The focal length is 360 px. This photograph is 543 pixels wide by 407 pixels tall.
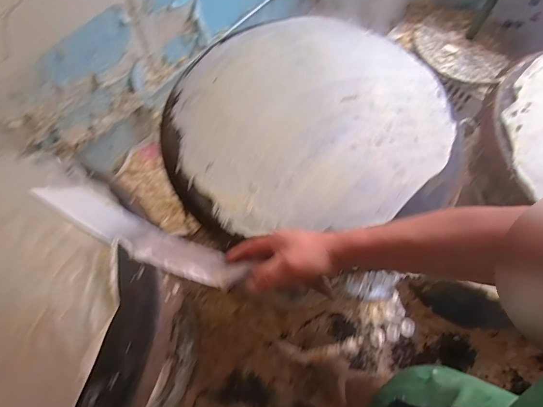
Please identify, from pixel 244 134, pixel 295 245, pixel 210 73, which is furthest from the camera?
pixel 210 73

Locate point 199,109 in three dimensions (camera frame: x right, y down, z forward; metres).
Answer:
(-0.151, -0.199, 0.779)

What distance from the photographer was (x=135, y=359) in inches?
23.81

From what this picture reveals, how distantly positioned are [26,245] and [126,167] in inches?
35.84

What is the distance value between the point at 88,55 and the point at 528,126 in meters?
1.150

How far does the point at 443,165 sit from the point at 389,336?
364mm

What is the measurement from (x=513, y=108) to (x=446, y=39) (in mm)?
811

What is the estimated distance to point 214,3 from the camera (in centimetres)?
134.0

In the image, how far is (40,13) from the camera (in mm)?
888

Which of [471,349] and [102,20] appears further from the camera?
[471,349]

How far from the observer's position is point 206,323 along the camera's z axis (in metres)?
1.253

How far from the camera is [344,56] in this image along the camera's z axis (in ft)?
2.782

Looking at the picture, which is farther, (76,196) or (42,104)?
(42,104)

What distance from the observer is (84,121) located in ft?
3.923

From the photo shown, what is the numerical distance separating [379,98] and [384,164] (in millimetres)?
167

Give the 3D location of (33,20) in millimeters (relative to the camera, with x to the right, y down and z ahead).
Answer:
(-567, -436, 890)

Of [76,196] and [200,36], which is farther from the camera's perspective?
[200,36]

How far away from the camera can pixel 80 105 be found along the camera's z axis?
115.4 cm

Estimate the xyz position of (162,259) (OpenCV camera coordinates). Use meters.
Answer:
(-0.126, 0.066, 0.429)

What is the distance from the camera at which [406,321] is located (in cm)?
66.4

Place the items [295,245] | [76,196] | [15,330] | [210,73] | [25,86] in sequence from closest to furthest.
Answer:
[295,245] < [76,196] < [15,330] < [210,73] < [25,86]

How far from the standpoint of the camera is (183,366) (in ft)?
3.331

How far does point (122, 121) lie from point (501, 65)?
59.69 inches
